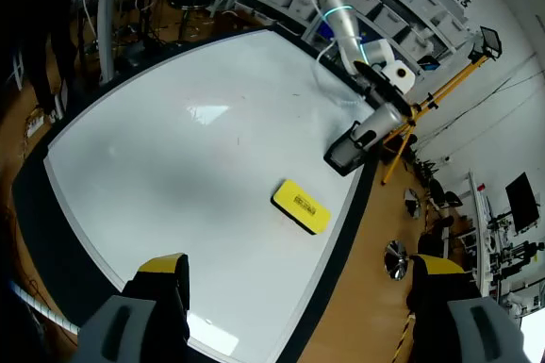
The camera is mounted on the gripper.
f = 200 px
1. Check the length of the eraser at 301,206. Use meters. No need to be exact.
0.12m
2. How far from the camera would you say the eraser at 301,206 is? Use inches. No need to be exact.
14in
